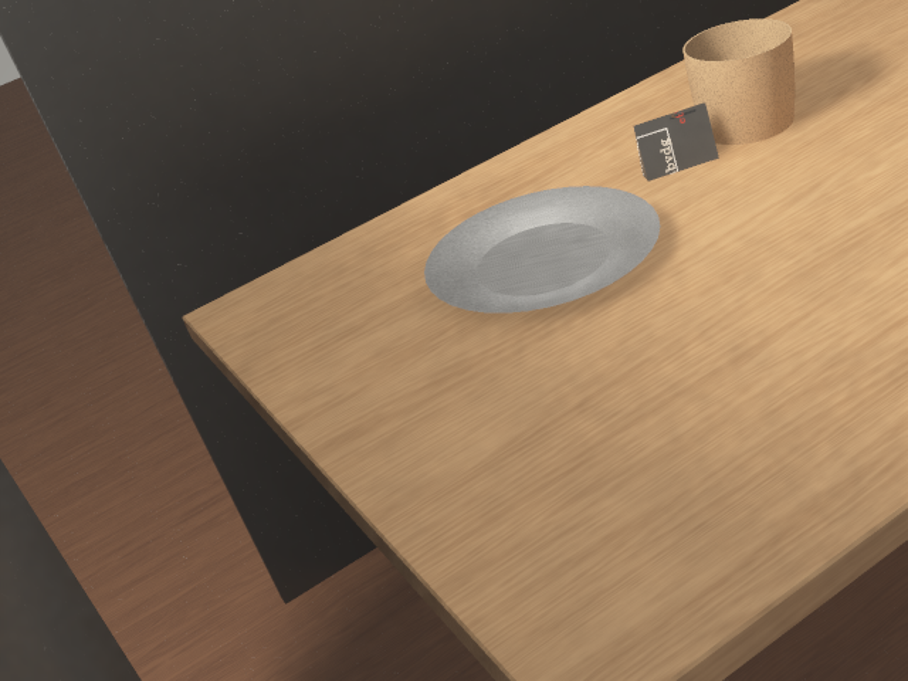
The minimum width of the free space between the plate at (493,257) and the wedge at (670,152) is 5.2 centimetres.
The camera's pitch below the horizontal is 32 degrees.
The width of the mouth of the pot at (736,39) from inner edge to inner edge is 10.3 centimetres.
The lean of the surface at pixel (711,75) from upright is 1 degree.
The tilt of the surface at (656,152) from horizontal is 73 degrees.
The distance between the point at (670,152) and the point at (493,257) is 21.5 centimetres.
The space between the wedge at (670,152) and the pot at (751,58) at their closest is 1.2 centimetres.
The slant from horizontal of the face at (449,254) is 16 degrees.
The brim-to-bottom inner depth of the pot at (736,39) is 8.4 centimetres.
